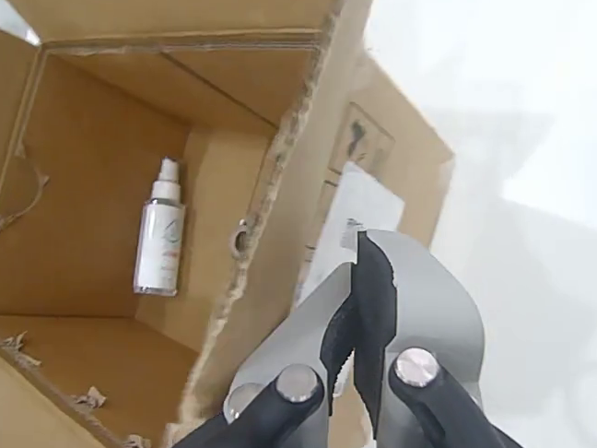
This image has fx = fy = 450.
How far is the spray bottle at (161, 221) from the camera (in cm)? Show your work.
Real span ≈ 13.7 cm
Edges: (154, 295), (169, 157)
Span in pixels = sqrt((169 - 154)^2 + (295 - 157)^2) = 139 px
Distance = focal length * real span / span in pixels = 450 * 13.7 / 139 = 44.4 cm
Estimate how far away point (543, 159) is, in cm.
30.4
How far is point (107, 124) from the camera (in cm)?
39.7
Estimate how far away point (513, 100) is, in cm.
31.8
